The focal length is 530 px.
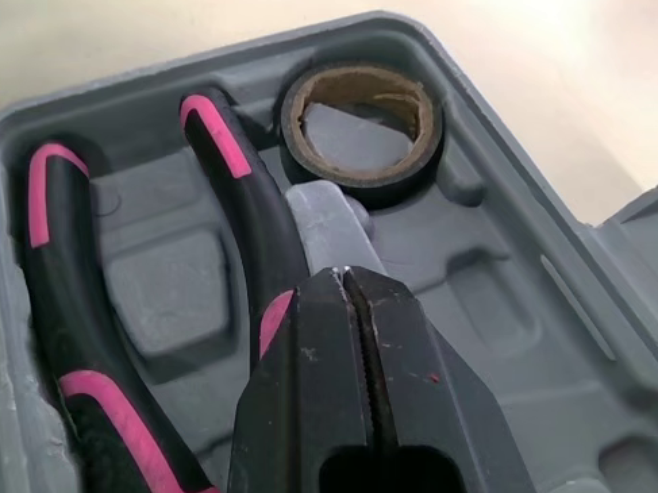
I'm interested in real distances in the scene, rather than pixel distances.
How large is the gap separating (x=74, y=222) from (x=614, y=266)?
114mm

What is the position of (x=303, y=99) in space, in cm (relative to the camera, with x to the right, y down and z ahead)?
(-0.7, -3.7, 13.4)

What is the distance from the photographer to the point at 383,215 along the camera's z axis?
0.125 meters

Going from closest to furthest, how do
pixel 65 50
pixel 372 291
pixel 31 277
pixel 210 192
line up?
pixel 372 291 → pixel 31 277 → pixel 210 192 → pixel 65 50

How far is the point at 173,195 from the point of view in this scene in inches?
4.90

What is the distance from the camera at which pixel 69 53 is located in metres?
0.149

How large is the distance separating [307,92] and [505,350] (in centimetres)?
7.7

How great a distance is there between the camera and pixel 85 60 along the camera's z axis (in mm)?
149

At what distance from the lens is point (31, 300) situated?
0.103 m

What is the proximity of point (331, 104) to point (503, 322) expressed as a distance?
0.230ft

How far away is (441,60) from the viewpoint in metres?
0.138

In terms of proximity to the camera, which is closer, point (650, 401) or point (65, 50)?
point (650, 401)

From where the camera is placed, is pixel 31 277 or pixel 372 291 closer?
pixel 372 291

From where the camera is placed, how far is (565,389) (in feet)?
0.355

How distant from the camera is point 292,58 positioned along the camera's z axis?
13.7 cm

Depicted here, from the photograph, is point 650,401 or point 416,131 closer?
point 650,401

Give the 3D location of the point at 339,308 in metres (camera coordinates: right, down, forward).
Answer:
(0.001, 0.009, 0.076)

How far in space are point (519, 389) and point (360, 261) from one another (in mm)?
41

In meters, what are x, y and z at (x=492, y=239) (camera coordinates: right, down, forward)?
(0.037, -0.002, 0.124)

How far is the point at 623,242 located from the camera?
11.2cm

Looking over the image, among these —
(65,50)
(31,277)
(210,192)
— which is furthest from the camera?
(65,50)

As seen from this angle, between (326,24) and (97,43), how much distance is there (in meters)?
0.069
